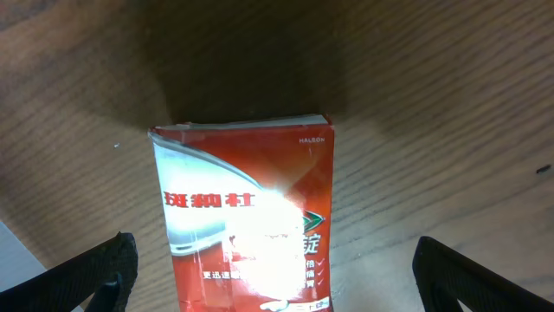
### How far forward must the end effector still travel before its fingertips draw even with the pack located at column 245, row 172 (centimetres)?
Something like 2.1 cm.

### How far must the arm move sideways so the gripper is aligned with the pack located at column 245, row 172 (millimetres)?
Roughly 11 mm to the left.

